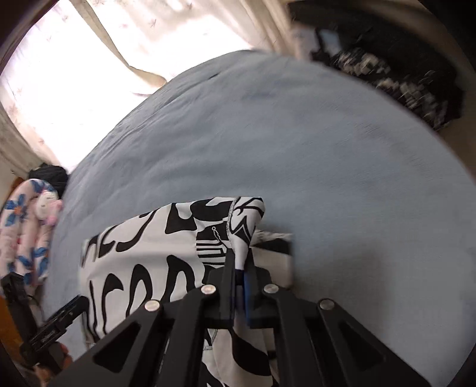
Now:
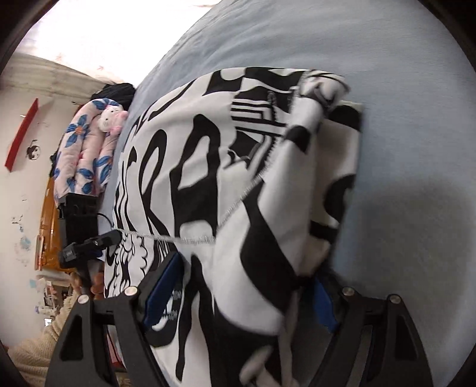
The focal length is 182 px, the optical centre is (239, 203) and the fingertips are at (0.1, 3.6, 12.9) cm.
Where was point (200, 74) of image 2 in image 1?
[146, 191]
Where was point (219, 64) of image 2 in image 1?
[164, 183]
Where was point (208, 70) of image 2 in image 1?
[154, 188]
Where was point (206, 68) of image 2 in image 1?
[151, 184]
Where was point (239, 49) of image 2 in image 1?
[182, 172]
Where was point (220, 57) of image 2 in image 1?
[164, 175]
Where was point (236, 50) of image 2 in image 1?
[180, 172]
